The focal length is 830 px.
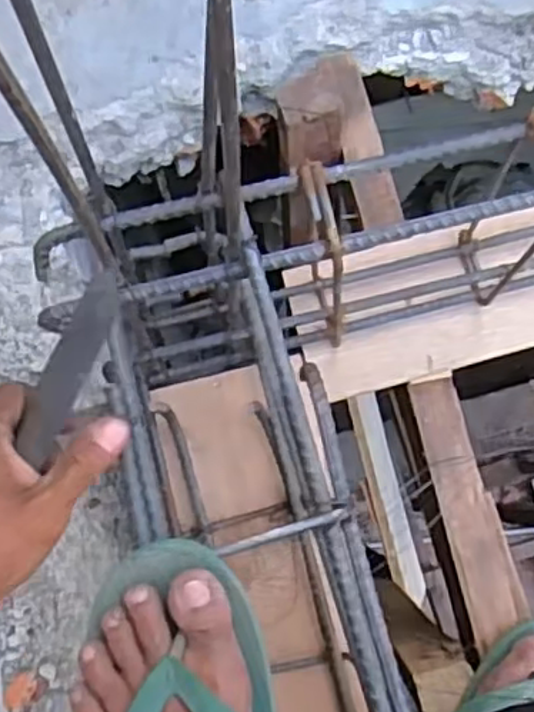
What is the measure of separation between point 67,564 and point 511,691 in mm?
490

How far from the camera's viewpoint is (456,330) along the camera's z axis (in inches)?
35.24

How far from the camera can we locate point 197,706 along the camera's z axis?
1.505 ft

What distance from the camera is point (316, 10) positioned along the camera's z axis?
1.025 meters

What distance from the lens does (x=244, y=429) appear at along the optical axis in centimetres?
89.4

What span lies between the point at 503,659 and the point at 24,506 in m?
0.614

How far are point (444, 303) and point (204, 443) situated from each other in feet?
0.980

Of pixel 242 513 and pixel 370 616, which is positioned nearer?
pixel 370 616

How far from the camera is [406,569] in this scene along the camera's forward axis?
1.610 m

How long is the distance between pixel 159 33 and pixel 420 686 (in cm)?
83.4

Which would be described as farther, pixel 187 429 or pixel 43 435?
pixel 187 429

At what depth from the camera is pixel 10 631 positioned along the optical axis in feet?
3.028

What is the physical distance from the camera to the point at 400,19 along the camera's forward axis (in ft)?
3.373

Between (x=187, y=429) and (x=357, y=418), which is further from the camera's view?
(x=357, y=418)

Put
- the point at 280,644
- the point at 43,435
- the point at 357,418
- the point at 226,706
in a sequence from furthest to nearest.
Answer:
1. the point at 357,418
2. the point at 280,644
3. the point at 226,706
4. the point at 43,435

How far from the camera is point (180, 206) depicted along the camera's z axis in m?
0.574

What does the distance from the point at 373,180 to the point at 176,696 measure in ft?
2.080

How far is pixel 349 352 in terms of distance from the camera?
884 mm

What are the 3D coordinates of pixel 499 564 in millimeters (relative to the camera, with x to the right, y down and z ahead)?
(246, 219, 886)

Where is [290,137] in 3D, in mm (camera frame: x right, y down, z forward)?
(25, -231, 869)

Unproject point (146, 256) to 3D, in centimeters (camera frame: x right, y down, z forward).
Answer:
(-10.5, -8.7, 72.5)

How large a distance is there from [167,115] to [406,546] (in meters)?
0.974

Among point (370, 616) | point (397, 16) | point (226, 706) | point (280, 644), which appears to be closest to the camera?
point (226, 706)
